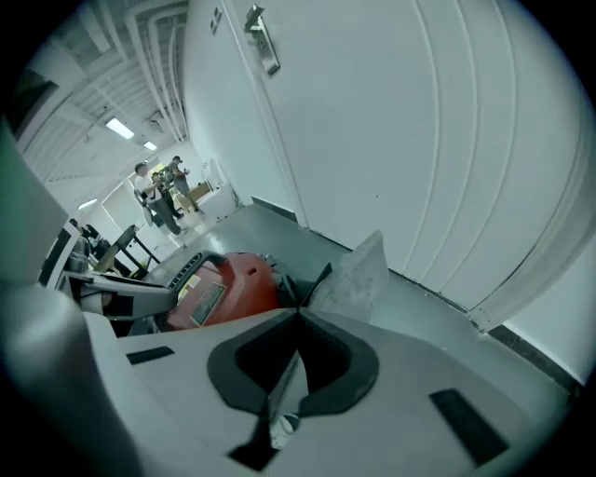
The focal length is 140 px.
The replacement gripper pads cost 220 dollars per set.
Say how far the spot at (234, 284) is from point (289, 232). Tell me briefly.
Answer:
Around 0.810 m, point to point.
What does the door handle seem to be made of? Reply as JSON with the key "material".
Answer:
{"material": "metal"}
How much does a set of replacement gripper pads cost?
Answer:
220 dollars
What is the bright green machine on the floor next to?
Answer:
The machine is red, not green; it's near the white door.
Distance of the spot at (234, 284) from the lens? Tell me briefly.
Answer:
0.159 m or so.
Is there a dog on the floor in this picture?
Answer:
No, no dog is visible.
